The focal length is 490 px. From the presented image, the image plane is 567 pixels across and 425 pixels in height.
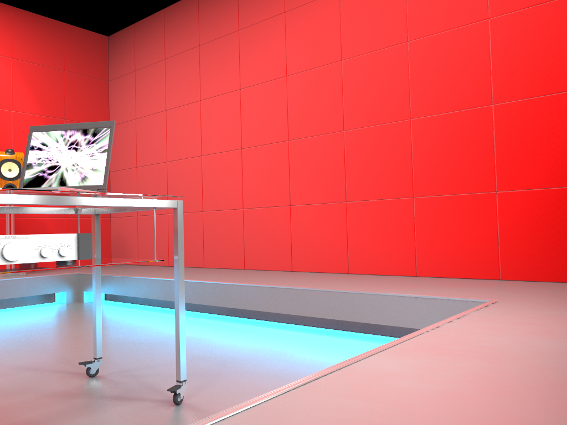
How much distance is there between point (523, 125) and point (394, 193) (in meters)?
0.85

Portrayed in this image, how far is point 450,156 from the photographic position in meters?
2.96

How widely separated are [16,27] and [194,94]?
1.86 m

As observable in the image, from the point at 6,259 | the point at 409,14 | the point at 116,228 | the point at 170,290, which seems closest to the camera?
the point at 6,259

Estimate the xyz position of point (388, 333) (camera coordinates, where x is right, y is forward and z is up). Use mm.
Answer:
(547, 2547, -628)

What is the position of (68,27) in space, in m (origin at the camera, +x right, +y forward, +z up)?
(-2.21, 5.05, 1.91)

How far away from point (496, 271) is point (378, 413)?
2.22 m

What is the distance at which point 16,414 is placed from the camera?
1566 mm

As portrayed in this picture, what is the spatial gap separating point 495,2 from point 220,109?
7.51 feet

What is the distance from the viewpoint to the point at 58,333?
2.86 m

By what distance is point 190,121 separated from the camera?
450 centimetres

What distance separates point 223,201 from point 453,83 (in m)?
2.09

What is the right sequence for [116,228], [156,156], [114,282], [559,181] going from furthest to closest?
[116,228] → [156,156] → [114,282] → [559,181]

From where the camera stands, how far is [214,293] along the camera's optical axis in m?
3.10

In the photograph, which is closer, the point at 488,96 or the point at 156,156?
the point at 488,96

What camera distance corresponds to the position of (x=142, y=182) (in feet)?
16.3

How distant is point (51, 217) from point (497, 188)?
4.06m

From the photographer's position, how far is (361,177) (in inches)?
132

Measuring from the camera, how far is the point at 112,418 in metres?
1.51

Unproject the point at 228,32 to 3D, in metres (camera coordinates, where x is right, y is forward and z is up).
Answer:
(-0.47, 4.19, 1.54)

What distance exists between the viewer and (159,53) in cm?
480

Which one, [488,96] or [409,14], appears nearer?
[488,96]

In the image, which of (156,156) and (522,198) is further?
(156,156)
